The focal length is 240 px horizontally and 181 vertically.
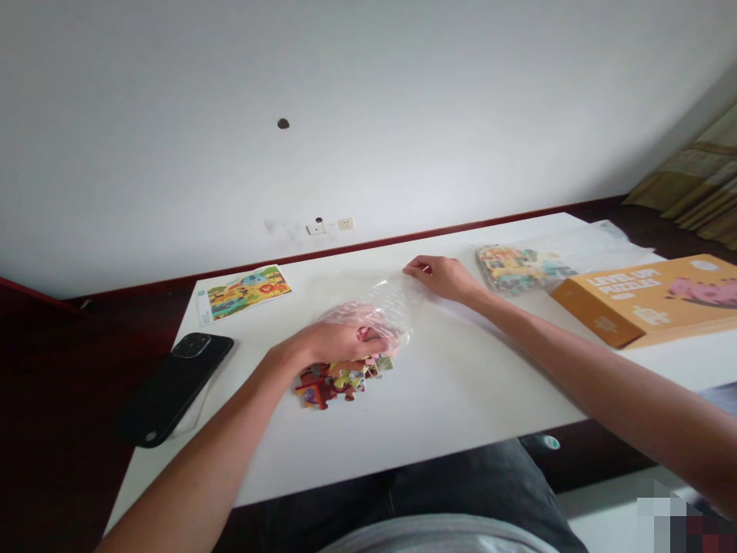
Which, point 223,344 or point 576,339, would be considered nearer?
point 576,339

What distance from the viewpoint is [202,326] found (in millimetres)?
419

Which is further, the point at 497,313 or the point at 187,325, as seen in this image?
the point at 187,325

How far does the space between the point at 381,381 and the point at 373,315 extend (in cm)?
11.3

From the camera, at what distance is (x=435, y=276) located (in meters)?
0.383

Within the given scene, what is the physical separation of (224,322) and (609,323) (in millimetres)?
589

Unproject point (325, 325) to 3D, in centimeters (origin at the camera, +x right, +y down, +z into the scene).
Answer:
(-5.5, 8.3, 30.3)

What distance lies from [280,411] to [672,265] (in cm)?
62.8

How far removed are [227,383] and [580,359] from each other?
1.470 feet

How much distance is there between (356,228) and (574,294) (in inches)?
46.04

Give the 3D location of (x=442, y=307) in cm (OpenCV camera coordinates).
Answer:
(12.3, 6.8, 40.6)

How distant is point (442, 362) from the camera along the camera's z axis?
13.33 inches

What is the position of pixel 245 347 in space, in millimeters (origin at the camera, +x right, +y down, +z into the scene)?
(-198, 152, 374)

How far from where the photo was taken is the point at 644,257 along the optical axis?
0.461 m

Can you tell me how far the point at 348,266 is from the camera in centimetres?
48.3

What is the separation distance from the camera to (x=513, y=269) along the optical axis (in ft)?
1.400

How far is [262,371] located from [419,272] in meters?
0.292

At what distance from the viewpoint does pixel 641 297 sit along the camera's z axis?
0.337 metres

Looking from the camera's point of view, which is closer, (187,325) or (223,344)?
(223,344)

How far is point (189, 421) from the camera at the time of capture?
0.951ft

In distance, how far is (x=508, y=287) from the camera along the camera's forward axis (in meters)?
0.399

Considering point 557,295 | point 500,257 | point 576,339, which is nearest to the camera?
point 576,339

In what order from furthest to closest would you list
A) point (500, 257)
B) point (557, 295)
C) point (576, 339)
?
point (500, 257) → point (557, 295) → point (576, 339)
